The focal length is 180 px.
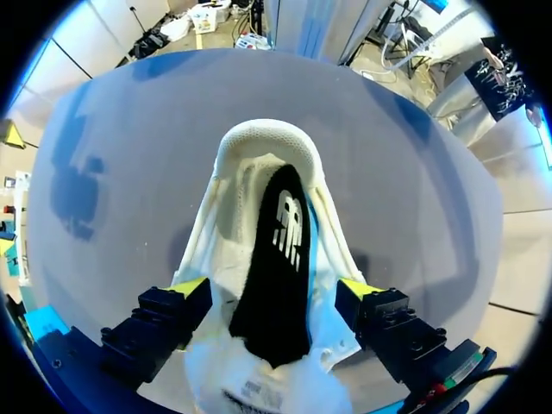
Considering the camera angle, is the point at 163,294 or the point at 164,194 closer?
the point at 163,294

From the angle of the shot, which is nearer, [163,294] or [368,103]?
[163,294]

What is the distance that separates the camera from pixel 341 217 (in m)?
0.188

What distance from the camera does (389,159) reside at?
0.645ft

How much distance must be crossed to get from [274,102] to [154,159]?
162mm

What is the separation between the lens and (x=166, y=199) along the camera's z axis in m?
0.179

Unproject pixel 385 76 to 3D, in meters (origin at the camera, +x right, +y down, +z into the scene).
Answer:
(1.017, -1.243, 1.096)

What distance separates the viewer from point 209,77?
0.631 feet

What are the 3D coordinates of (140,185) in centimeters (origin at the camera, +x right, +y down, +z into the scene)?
(-16.5, -3.2, 17.8)

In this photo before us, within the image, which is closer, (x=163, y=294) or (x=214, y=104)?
(x=163, y=294)

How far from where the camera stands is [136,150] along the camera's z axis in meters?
0.180

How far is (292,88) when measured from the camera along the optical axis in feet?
0.644

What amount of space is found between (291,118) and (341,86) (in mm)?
103

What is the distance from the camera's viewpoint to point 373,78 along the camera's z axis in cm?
108.1

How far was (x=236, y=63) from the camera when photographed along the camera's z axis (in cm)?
19.6

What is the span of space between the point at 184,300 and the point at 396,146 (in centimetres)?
27.8

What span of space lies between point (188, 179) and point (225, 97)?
0.370ft
